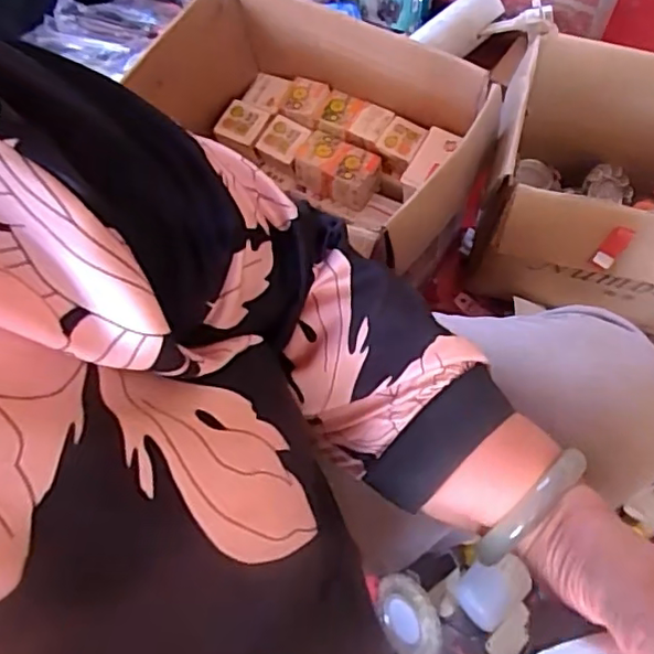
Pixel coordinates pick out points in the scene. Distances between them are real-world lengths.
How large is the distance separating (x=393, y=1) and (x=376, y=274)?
79.6 centimetres

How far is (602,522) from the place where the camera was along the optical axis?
0.296 metres

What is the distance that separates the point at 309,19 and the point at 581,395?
52.0 cm

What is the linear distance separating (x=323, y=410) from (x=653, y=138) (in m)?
0.626

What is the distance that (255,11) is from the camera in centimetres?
70.7

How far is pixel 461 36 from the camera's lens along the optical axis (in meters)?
0.895

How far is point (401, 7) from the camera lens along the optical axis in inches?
37.80

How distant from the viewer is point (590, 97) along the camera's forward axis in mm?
686

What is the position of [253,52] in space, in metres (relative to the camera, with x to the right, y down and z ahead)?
(-0.092, -0.351, 0.777)

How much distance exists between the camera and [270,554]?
0.269m

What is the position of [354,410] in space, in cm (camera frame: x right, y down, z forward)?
(1.8, 4.0, 35.1)

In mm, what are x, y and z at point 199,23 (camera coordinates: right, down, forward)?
(-141, -340, 687)

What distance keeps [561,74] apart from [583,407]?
465 millimetres

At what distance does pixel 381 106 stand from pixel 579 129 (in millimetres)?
264

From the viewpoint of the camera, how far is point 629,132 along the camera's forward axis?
728mm

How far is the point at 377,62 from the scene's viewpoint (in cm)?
67.8

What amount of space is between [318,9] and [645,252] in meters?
0.437

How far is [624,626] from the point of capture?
255 mm
